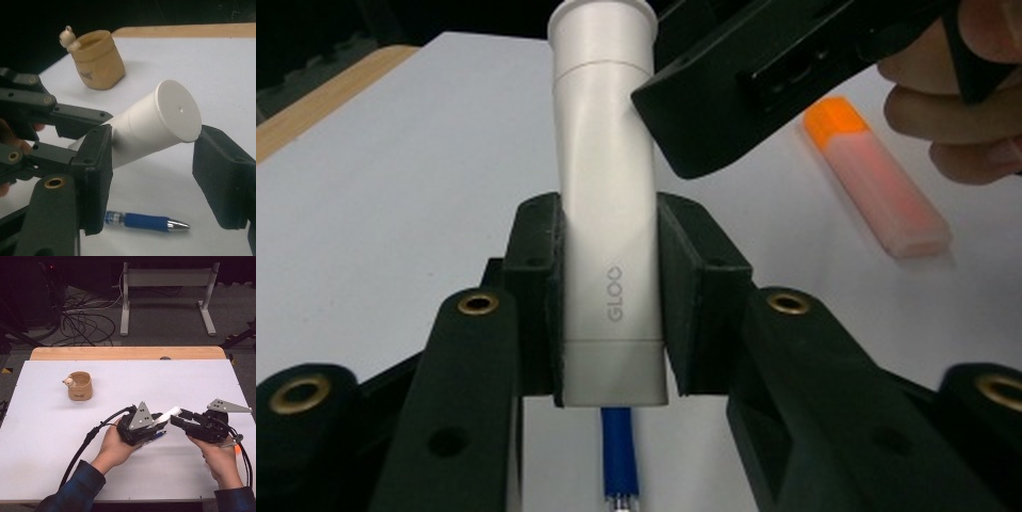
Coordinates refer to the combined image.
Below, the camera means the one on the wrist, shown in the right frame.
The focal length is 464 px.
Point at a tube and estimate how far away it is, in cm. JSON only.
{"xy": [608, 214], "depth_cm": 9.1}
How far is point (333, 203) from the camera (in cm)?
29.7
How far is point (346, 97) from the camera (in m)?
0.443
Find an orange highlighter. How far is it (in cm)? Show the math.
Location: (876, 178)
Edge pixels: (852, 199), (897, 164)
Span in pixels = √((897 - 852)² + (199 - 164)²) = 57 px
Physical span ≈ 2.7 cm
Distance from the camera = focal length · physical span / span in pixels = 464 · 2.7 / 57 = 22.0 cm
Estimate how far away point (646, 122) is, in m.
0.094
